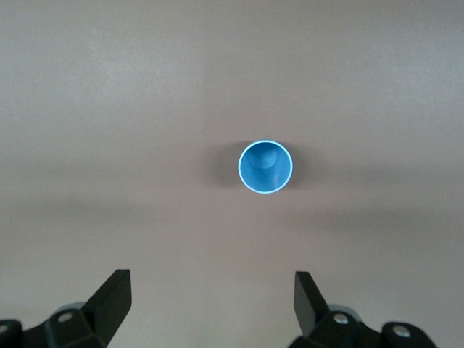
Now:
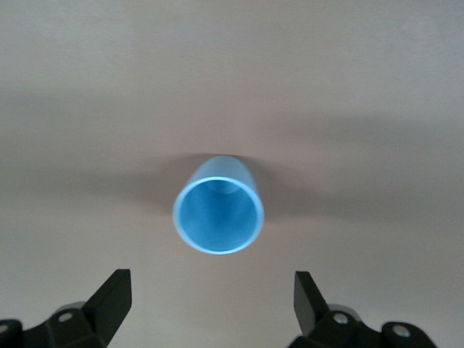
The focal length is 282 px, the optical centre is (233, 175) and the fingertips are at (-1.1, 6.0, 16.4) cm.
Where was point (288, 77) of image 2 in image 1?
[308, 85]
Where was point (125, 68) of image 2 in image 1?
[196, 88]
